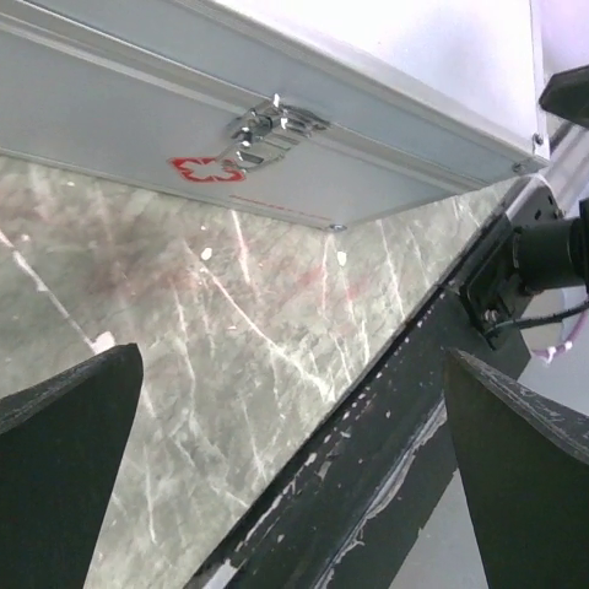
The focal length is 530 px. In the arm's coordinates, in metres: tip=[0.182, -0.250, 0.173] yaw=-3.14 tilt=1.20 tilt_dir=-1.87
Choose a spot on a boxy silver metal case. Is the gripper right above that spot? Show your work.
Boxy silver metal case: pixel (322, 113)
Where the gripper would land: (112, 380)
Error right in the picture ≈ 0.029 m
Error up in the picture ≈ 0.099 m
Picture right, in the arm's axes = (cos(yaw), sin(yaw)) = (cos(-3.14), sin(-3.14)) = (-1.000, -0.002)
Picture up, in the arm's axes = (-sin(yaw), cos(yaw)) = (0.002, -1.000)
Move = error right × picture right + error up × picture up = 0.029 × (-1.000, -0.002) + 0.099 × (0.002, -1.000) = (-0.029, -0.099) m
Goal = tip + move = (0.182, -0.250) + (-0.029, -0.099) = (0.153, -0.349) m
Distance to move = √((-0.029)² + (-0.099)²) = 0.103 m
Lined up (within 0.02 m)? 0.103 ≥ 0.02, so no
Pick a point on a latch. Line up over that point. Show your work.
Latch: pixel (275, 125)
Where the gripper would land: (112, 380)
Error right in the picture ≈ 0.015 m
Error up in the picture ≈ 0.094 m
Picture right, in the arm's axes = (cos(yaw), sin(yaw)) = (cos(-3.14), sin(-3.14)) = (-1.000, -0.002)
Picture up, in the arm's axes = (-sin(yaw), cos(yaw)) = (0.002, -1.000)
Move = error right × picture right + error up × picture up = 0.015 × (-1.000, -0.002) + 0.094 × (0.002, -1.000) = (-0.015, -0.094) m
Goal = tip + move = (0.182, -0.250) + (-0.015, -0.094) = (0.167, -0.344) m
Distance to move = √((-0.015)² + (-0.094)²) = 0.095 m
Lined up to begin with (within 0.02 m)? 0.095 ≥ 0.02, so no
